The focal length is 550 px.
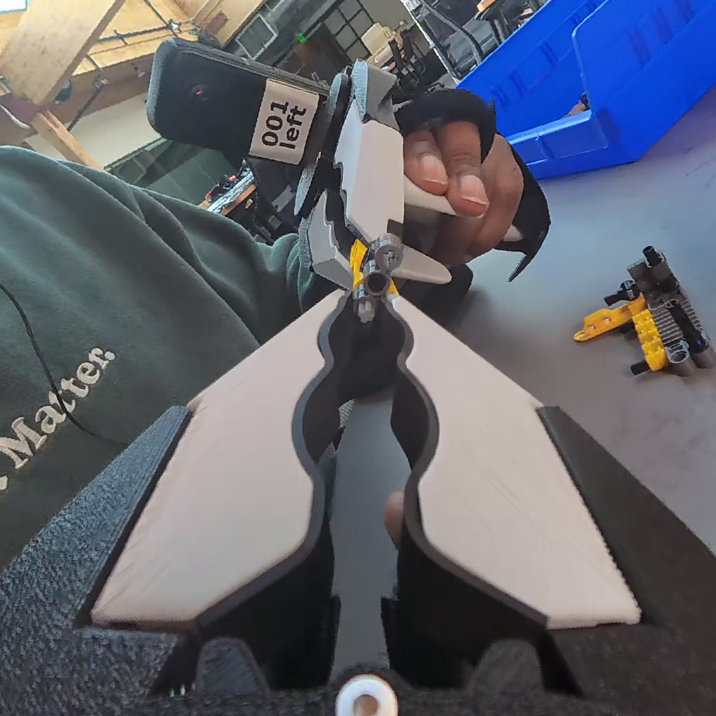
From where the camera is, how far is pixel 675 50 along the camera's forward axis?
375 mm

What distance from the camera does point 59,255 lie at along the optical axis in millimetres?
323

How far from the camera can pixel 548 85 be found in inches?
21.95

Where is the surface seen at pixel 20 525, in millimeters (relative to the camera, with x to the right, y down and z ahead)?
(-133, 66, 224)

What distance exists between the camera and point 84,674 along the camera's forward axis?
5.9 centimetres

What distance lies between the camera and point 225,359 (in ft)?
1.16

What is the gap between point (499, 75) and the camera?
543 mm

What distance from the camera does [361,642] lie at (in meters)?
0.23

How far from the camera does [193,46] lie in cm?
25.4

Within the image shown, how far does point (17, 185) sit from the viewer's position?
1.134 feet

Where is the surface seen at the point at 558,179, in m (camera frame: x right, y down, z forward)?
(0.175, -0.156, 0.473)

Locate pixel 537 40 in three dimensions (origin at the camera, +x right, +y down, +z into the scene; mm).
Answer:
(181, -321, 548)
